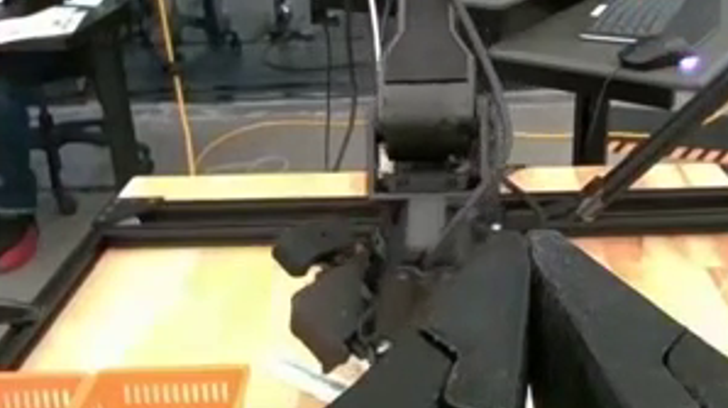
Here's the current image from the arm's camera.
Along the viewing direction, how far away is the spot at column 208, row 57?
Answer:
352.4 cm.
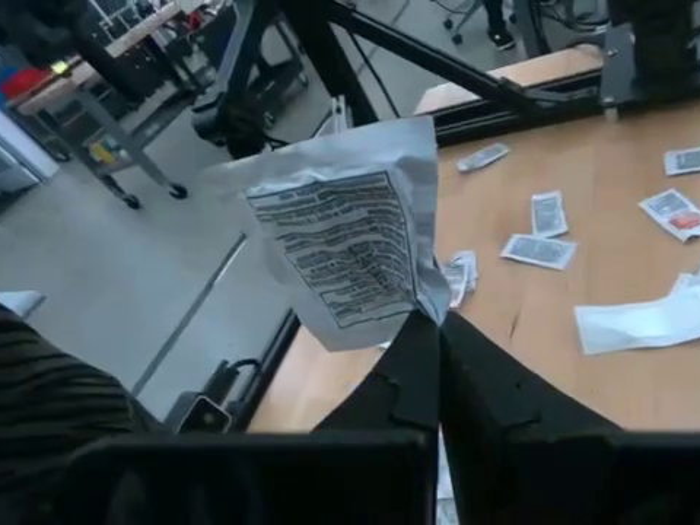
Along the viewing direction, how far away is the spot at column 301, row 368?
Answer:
45.4 cm.
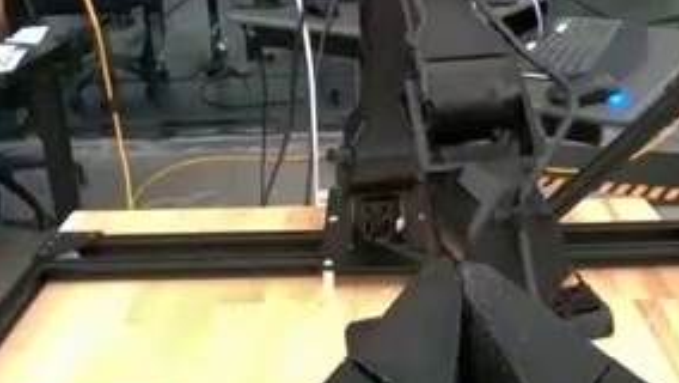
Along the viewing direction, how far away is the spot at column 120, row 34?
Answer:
346.7 cm.
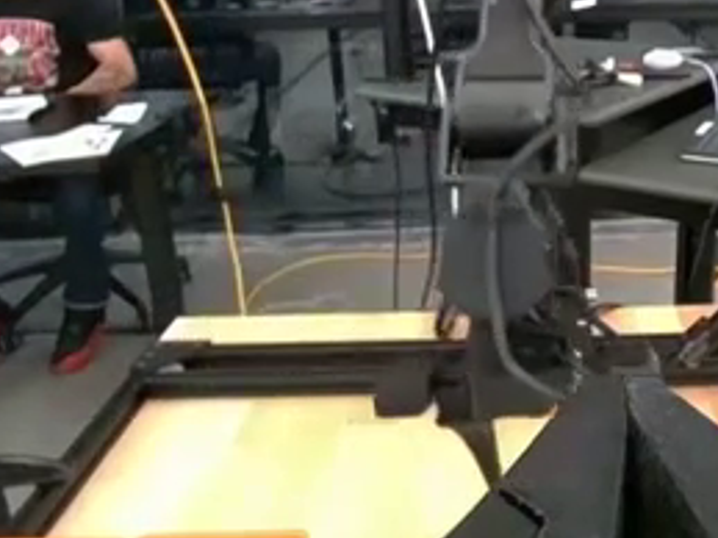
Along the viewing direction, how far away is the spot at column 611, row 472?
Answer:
7.5 cm.
